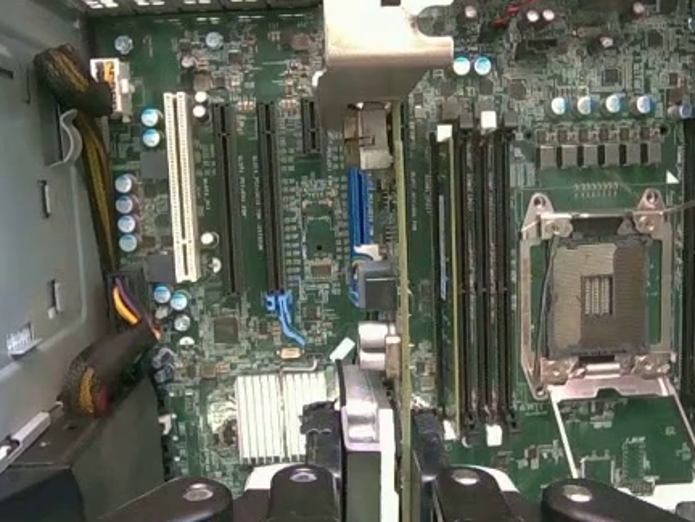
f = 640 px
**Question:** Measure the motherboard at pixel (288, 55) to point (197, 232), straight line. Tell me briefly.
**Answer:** Straight-line distance, the motherboard at pixel (288, 55) to point (197, 232): 9.3 cm.

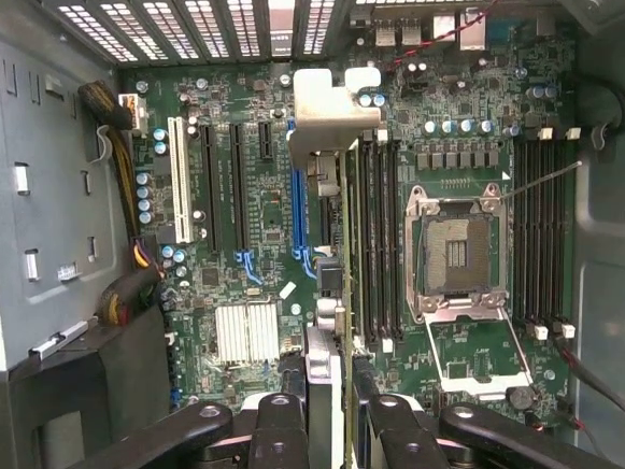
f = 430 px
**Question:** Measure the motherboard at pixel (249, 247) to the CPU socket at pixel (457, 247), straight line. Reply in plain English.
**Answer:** Straight-line distance, the motherboard at pixel (249, 247) to the CPU socket at pixel (457, 247): 15.3 cm.

